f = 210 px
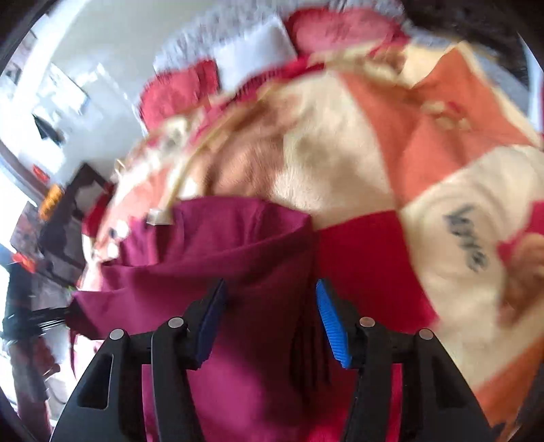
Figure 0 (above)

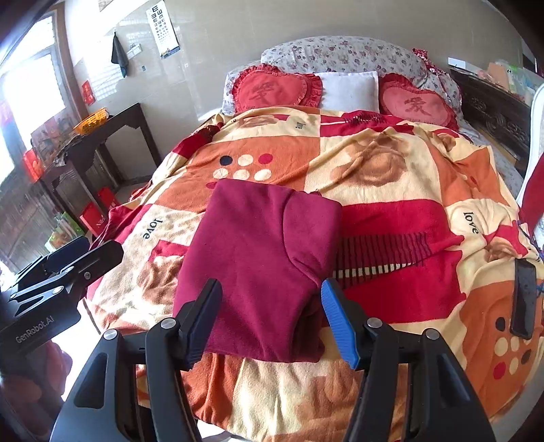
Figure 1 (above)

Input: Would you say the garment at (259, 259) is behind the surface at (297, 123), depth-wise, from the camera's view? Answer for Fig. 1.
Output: No.
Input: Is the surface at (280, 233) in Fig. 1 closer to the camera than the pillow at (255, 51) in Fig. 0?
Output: Yes.
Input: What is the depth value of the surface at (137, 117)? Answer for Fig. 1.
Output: 133.8 cm.
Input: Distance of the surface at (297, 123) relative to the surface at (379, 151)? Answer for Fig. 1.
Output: 25.9 cm.
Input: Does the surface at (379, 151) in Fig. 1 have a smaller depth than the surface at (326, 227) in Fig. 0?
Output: No.
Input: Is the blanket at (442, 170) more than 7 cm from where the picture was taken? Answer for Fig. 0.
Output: Yes.
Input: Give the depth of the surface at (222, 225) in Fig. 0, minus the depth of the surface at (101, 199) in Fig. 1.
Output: -100.6 cm.
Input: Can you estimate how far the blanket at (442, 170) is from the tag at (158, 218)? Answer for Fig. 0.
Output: 30.8 cm.
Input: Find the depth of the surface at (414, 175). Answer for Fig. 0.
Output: 15.1 cm.
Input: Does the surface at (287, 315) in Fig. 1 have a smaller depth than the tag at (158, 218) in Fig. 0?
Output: Yes.
